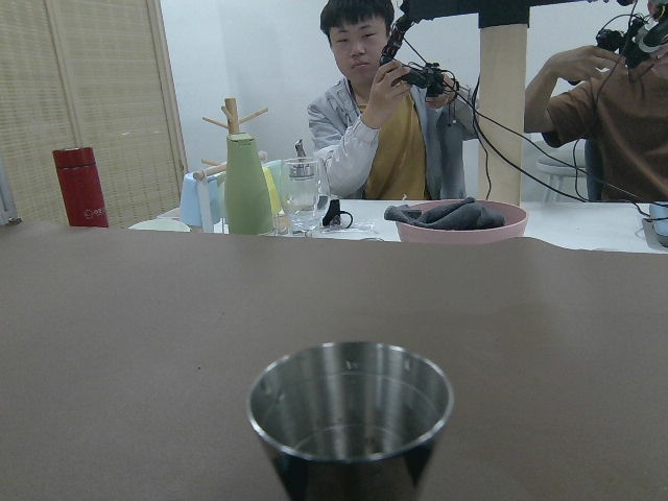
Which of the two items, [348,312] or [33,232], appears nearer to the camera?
[348,312]

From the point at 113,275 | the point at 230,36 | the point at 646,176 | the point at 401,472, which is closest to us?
the point at 401,472

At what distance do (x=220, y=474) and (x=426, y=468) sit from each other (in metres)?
0.173

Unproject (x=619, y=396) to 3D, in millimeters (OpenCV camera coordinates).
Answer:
(168, 84, 286)

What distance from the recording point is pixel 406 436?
0.126m

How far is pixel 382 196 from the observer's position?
1.400m

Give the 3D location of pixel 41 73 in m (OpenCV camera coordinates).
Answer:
(-0.895, -0.548, 1.474)

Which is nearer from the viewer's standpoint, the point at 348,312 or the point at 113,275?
the point at 348,312

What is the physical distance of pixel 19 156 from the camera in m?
1.434

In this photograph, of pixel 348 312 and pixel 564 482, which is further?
pixel 348 312

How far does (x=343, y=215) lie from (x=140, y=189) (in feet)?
3.601

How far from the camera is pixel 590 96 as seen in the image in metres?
1.325

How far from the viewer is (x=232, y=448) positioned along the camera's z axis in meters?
0.264

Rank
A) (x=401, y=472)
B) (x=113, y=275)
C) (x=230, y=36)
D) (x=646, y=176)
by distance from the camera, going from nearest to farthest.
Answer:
1. (x=401, y=472)
2. (x=113, y=275)
3. (x=646, y=176)
4. (x=230, y=36)

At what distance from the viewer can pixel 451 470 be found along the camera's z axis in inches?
9.43

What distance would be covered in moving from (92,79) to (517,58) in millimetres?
1361

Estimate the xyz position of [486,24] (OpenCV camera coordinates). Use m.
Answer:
(0.322, -0.483, 1.024)

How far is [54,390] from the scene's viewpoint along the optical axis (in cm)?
33.0

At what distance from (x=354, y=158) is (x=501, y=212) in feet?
1.934

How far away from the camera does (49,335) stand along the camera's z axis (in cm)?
41.4

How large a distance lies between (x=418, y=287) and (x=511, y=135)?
0.738 metres

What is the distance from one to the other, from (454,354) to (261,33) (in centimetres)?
255.1

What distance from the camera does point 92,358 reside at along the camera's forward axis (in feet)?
1.211
